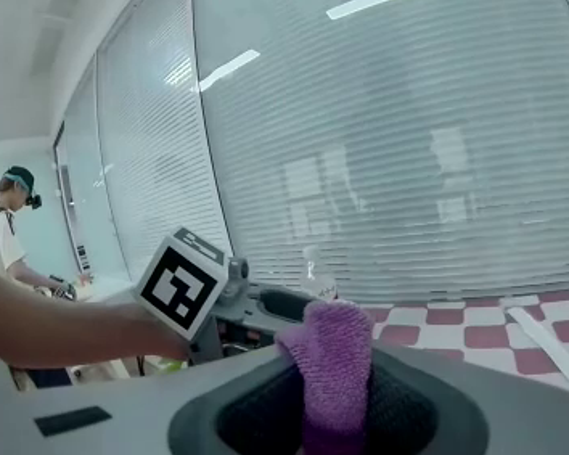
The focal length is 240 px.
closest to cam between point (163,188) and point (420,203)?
point (420,203)
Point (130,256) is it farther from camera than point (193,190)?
yes
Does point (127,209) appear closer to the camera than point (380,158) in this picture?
no
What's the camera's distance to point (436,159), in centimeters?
46.7 centimetres
